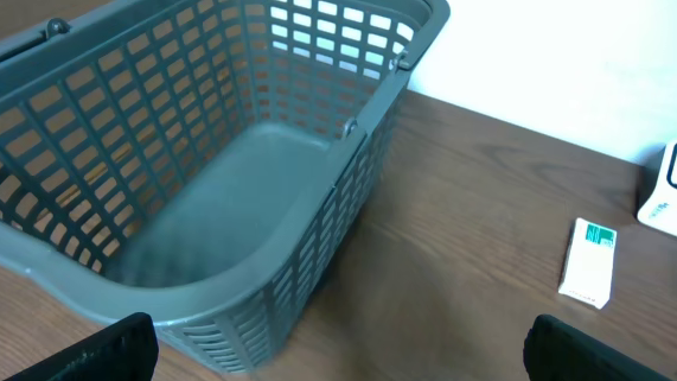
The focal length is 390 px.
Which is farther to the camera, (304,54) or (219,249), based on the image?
(304,54)

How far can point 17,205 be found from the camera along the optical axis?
355 millimetres

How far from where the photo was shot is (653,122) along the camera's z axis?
61.2cm

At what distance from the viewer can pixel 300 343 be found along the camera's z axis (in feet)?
1.44

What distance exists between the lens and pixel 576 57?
0.60 metres

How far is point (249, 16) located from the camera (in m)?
0.54

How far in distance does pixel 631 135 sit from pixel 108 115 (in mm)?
774

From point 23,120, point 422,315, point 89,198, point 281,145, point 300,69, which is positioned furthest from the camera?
point 281,145

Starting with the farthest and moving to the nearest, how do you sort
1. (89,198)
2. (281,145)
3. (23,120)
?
(281,145)
(89,198)
(23,120)

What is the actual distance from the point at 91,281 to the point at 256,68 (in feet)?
1.53

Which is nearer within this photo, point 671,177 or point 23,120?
point 23,120

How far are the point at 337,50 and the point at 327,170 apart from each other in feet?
1.08

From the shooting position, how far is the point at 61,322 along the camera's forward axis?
1.463 feet

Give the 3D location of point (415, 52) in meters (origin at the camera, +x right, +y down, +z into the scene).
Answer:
(0.068, -0.121, 0.343)

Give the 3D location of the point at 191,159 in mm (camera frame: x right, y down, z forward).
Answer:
(-209, -44, 548)

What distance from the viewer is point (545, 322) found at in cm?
8.8

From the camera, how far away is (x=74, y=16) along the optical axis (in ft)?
1.63

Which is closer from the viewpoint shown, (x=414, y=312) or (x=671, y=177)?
(x=414, y=312)

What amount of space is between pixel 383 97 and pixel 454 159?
38.5 centimetres

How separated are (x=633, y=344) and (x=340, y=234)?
0.37 m

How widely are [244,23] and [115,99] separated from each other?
21.5 cm

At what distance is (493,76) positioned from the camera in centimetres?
68.5

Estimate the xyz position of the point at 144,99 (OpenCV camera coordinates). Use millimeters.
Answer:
(-223, -105, 443)
